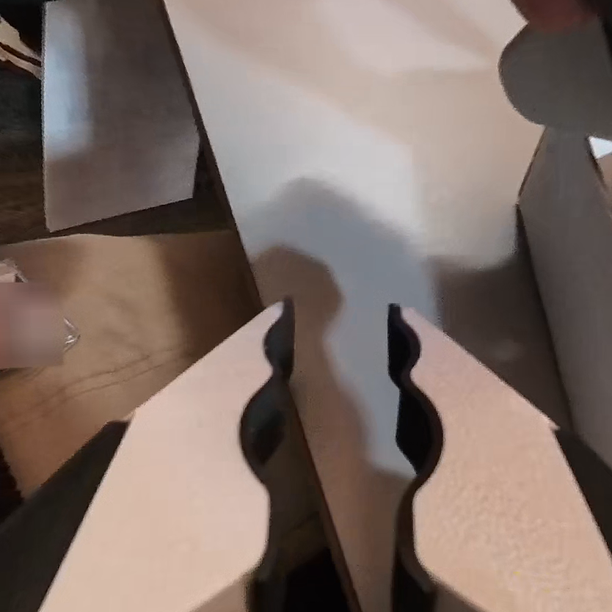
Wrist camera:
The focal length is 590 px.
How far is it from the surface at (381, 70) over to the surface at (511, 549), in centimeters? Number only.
21.5
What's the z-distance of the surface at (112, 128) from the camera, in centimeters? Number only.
76.8
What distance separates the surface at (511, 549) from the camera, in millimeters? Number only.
69
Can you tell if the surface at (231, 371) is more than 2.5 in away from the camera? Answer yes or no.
Yes.
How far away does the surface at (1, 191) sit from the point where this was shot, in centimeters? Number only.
118.5
